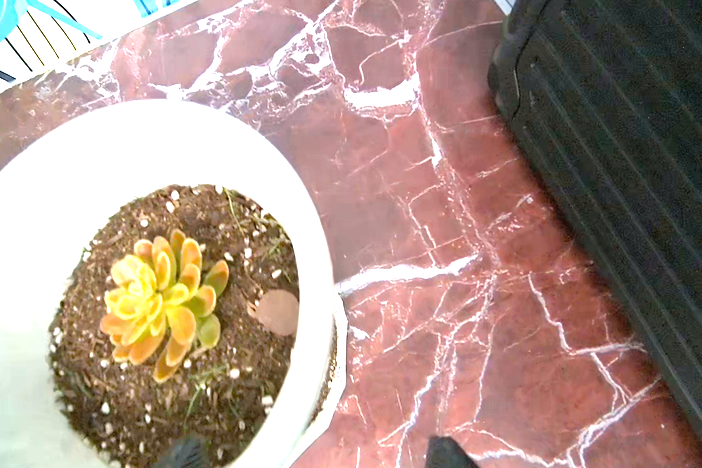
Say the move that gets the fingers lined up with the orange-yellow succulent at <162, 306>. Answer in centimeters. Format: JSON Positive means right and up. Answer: {"right_cm": -6.9, "up_cm": 0.0}
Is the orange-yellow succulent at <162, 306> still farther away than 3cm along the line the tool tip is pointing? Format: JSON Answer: {"value": true}
